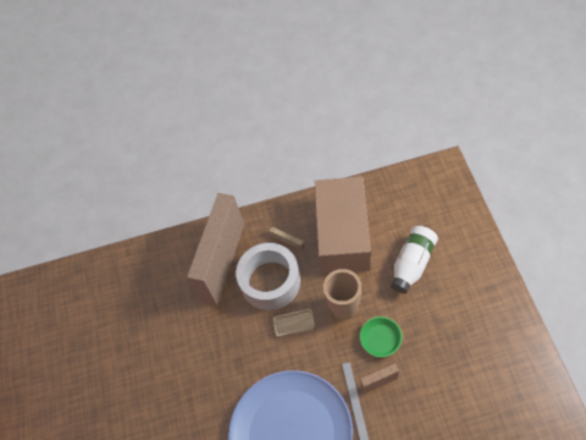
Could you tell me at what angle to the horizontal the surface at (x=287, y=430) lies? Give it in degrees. 0
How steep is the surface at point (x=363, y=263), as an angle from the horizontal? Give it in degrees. 90
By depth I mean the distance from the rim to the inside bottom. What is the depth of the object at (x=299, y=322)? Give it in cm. 0.8
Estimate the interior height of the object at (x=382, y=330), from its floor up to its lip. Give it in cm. 1.2
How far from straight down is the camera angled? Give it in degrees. 29
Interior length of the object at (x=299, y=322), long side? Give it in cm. 6.0
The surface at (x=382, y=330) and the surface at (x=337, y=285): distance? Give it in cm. 10.5
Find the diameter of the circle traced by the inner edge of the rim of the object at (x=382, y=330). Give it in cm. 6.2
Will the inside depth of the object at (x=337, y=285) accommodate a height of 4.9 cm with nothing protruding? Yes
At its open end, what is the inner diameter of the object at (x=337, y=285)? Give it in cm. 4.9
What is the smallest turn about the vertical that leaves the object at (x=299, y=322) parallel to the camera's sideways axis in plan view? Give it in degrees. 11
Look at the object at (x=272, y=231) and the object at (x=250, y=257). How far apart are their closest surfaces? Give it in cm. 2.6
